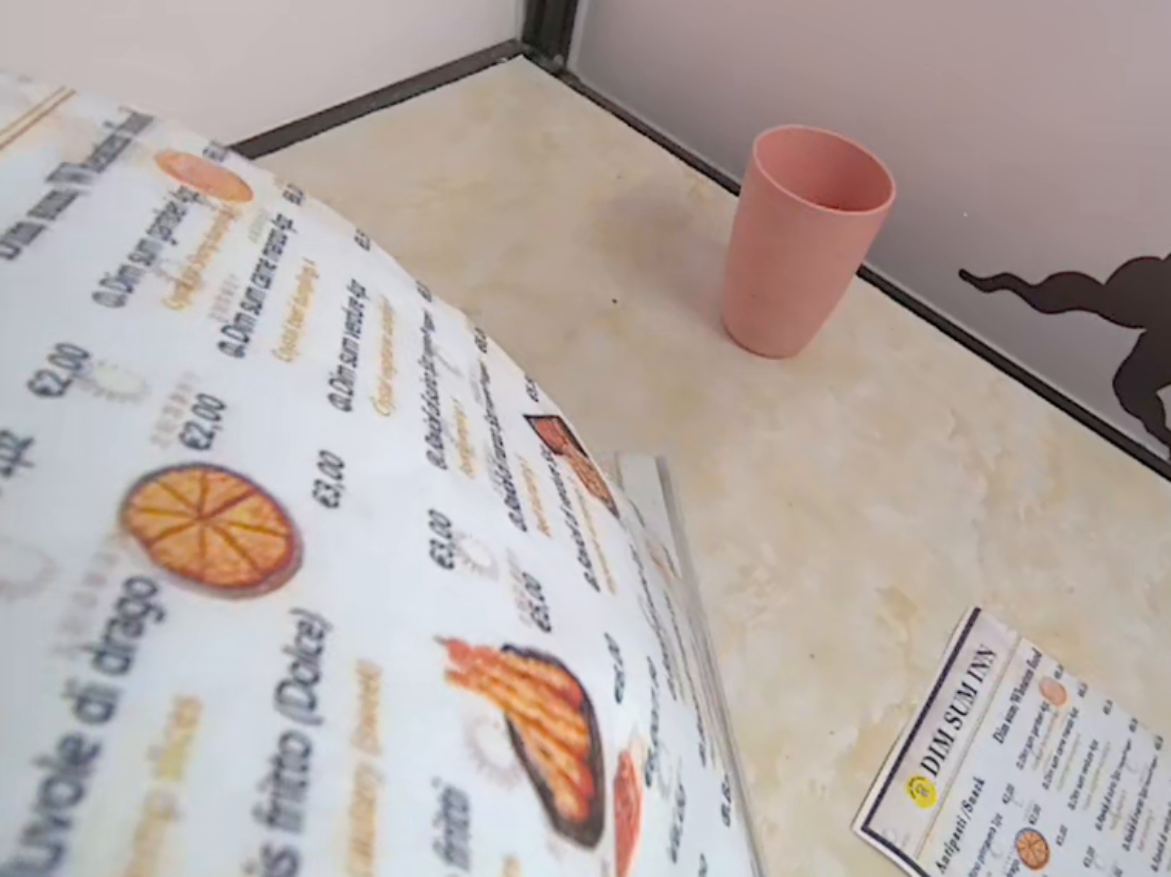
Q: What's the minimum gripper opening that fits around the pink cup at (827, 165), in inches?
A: My estimate is 3 in.
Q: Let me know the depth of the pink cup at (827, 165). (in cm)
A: The pink cup at (827, 165) sits about 57 cm away.
